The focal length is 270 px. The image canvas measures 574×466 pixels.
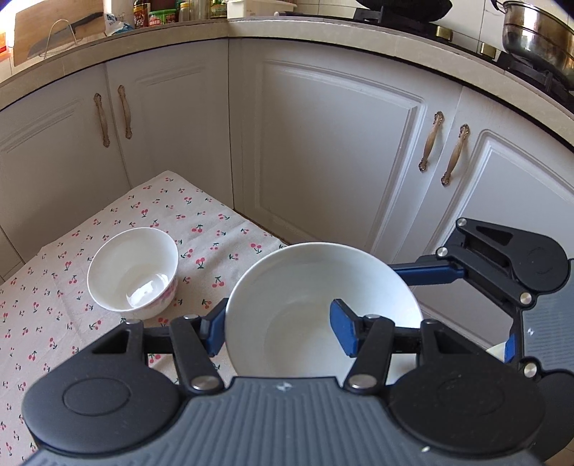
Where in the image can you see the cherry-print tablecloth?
(54,287)

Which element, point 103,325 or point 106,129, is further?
point 106,129

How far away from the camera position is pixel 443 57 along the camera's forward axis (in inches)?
12.39

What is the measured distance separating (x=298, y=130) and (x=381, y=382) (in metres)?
0.709

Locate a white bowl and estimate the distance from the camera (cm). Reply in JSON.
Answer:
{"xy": [305, 287], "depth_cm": 16.7}

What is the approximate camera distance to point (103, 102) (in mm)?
455

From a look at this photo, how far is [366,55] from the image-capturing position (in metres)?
0.441

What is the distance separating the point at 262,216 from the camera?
100.1 cm

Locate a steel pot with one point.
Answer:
(538, 39)

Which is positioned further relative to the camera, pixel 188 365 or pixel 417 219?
pixel 417 219

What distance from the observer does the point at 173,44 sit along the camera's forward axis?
49.8 cm

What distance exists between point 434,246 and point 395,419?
25.26 inches

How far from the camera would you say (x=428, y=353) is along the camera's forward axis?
6.9 cm

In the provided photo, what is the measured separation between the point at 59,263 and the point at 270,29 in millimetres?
637

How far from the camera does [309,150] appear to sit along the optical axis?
69.6 cm

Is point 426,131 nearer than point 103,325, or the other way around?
point 103,325

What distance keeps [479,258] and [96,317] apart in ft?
1.217

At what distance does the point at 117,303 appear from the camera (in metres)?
0.263

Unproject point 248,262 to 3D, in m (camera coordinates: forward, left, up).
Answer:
(0.328, 0.045, -0.027)

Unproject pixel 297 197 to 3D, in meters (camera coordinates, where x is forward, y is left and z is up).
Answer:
(0.831, -0.041, 0.136)
